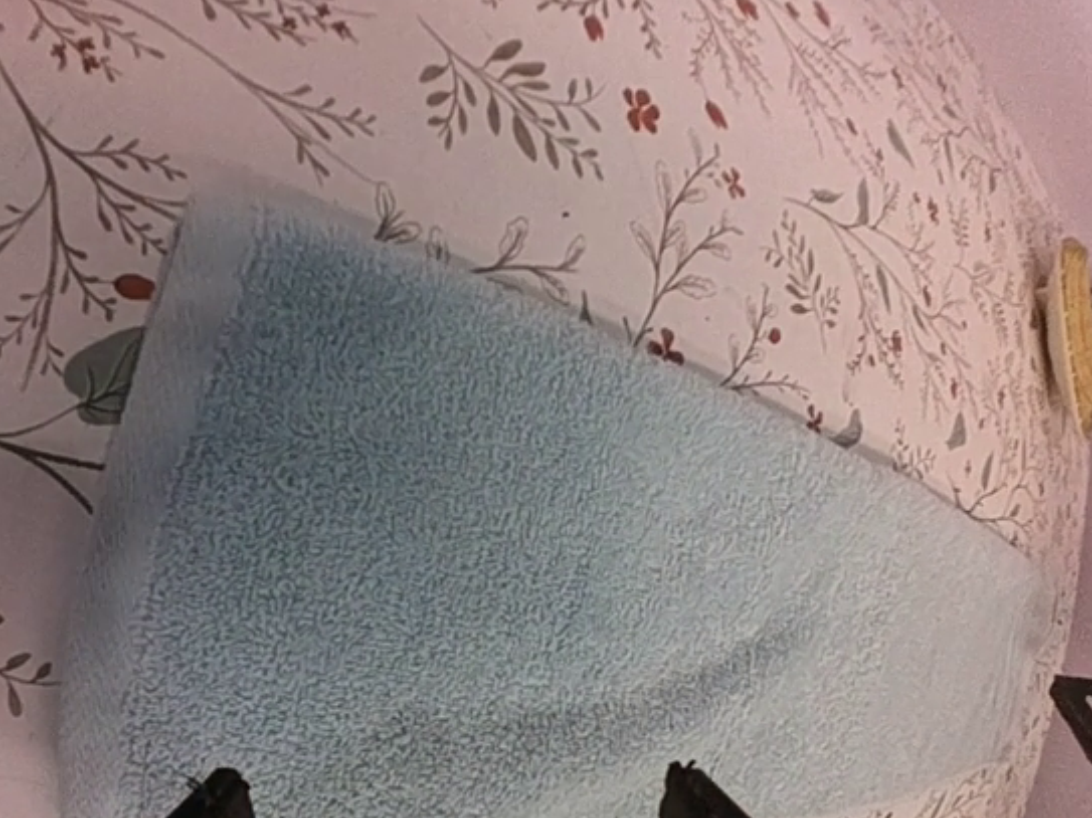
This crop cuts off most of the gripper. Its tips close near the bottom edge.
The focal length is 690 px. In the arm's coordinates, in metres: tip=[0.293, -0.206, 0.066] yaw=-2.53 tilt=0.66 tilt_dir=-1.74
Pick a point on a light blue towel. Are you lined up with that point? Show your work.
Light blue towel: at (447, 561)
Where the gripper would land if lowered vertically: (332, 695)
Offset right in the image ≈ 0.029 m
Offset up in the image ≈ 0.029 m
Image right, in the arm's axes = (cos(yaw), sin(yaw)) = (cos(-2.53), sin(-2.53)) = (-0.819, -0.574)
Image up, in the arm's axes = (-sin(yaw), cos(yaw)) = (0.574, -0.819)
Move = offset right * image right + offset up * image up = 0.029 * (-0.819, -0.574) + 0.029 * (0.574, -0.819) = (-0.007, -0.040) m
Target = tip + move = (0.293, -0.206) + (-0.007, -0.040) = (0.286, -0.246) m
Length of the move = sqrt((-0.007)^2 + (-0.040)^2) = 0.041 m
Lined up (within 0.02 m)? 0.041 >= 0.02, so no
